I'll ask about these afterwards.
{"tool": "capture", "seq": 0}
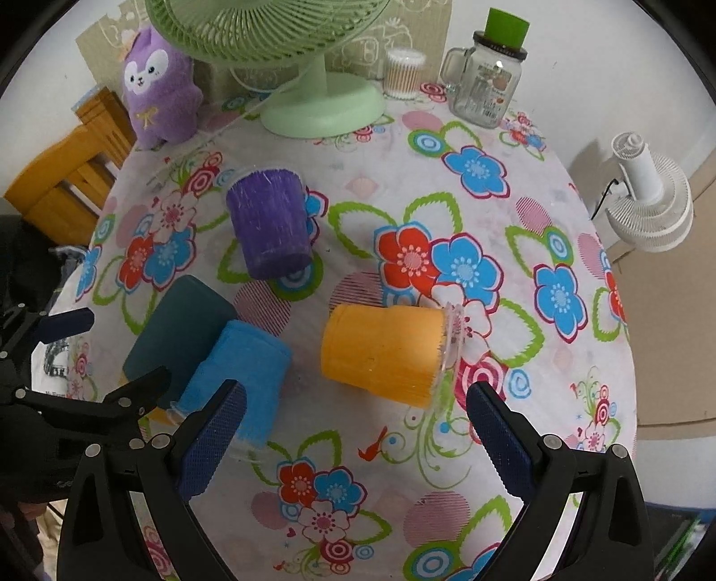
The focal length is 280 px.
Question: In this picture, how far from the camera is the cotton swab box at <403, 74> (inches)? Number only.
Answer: 11.3

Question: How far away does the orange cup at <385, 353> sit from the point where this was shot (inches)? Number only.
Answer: 6.2

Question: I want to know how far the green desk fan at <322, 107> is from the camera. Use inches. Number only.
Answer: 11.3

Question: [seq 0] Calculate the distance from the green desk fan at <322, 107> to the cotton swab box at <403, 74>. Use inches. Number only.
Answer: 5.3

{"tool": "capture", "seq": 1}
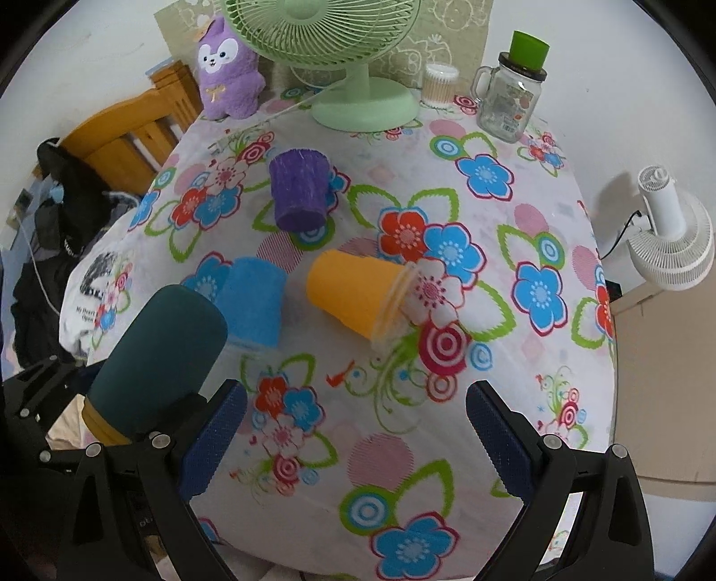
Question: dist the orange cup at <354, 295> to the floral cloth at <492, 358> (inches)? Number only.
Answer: 6.0

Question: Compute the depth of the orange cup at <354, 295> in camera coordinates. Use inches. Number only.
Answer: 8.2

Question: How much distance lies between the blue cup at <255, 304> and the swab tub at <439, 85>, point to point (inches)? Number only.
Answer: 17.0

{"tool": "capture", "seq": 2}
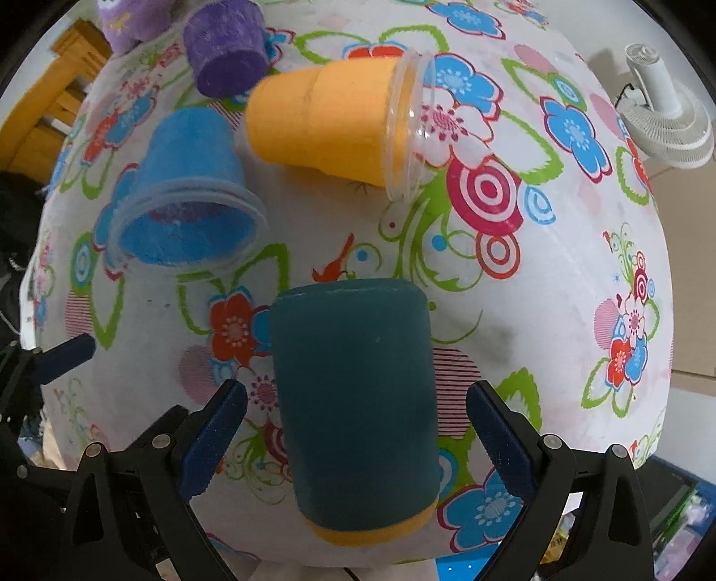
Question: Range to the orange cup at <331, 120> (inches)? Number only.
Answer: 3.6

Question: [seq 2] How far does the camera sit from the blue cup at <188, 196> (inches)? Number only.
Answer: 3.1

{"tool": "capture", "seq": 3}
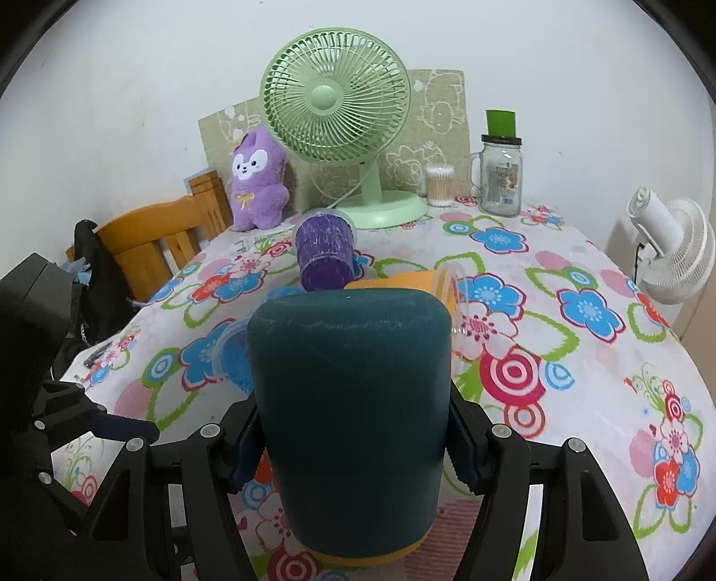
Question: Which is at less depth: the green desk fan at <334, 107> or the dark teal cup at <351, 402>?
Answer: dark teal cup

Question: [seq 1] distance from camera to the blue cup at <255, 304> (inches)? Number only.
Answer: 8.7

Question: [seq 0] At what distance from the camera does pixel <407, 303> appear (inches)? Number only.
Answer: 9.0

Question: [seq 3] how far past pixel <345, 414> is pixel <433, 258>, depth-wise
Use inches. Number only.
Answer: 9.9

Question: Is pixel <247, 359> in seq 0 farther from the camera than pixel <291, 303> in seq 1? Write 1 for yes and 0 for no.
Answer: 0

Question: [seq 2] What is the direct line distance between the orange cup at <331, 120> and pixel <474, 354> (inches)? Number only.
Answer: 5.4

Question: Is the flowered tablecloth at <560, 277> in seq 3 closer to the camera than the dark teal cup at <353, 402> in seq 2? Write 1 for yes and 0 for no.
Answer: 0

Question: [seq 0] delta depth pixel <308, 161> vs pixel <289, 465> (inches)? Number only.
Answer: 3.7

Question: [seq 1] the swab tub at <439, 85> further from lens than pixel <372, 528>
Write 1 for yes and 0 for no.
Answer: 1

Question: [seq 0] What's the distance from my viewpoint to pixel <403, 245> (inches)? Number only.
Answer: 9.7

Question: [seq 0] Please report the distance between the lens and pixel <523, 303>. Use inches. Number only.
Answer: 9.0

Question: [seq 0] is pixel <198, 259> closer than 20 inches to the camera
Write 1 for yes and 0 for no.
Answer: 1

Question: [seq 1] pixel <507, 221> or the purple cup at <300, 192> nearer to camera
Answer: purple cup at <300, 192>

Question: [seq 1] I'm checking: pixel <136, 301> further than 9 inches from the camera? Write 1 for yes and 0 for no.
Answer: 1

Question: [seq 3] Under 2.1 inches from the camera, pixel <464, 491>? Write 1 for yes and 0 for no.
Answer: 0

